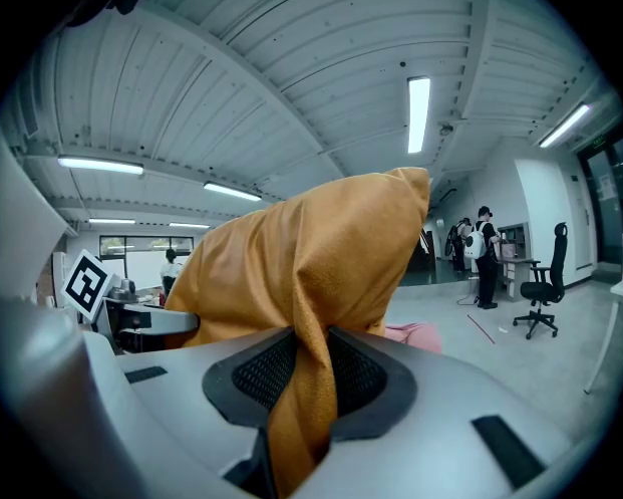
> What is the depth value of pixel (301, 142)?
A: 1.98 m
B: 3.91 m
A
> how much further is pixel (405, 165) than pixel (367, 143) from the cam
A: 0.17 m
B: 0.63 m
C: 0.32 m
B
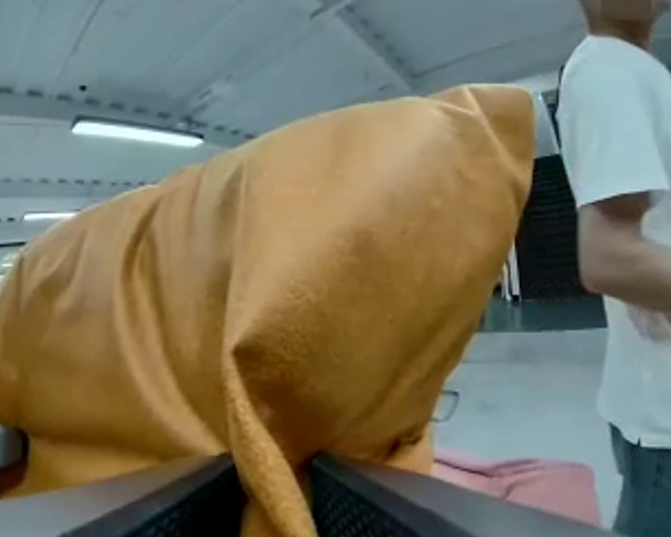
> What is the depth value of pixel (221, 62)?
A: 2.29 m
B: 1.55 m
A
> how much further is pixel (458, 1) than pixel (493, 485) from the cam
A: 1.10 m
B: 0.71 m
C: 0.46 m
D: 1.70 m
D
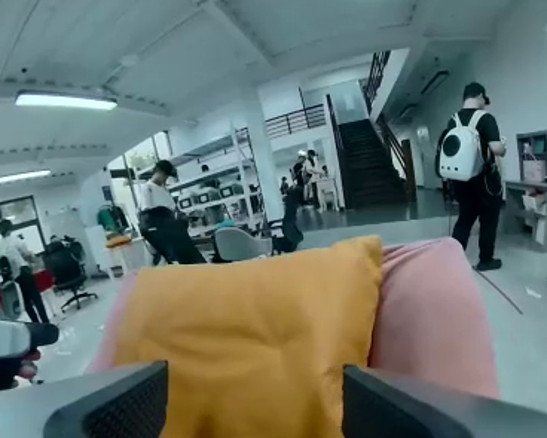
> What is the depth value of pixel (152, 134)?
A: 5.91 m
B: 3.86 m
C: 2.52 m
B
> how much further is pixel (415, 257) than pixel (305, 296) from the cam
A: 0.36 m
B: 0.10 m
C: 0.19 m
D: 0.05 m
D
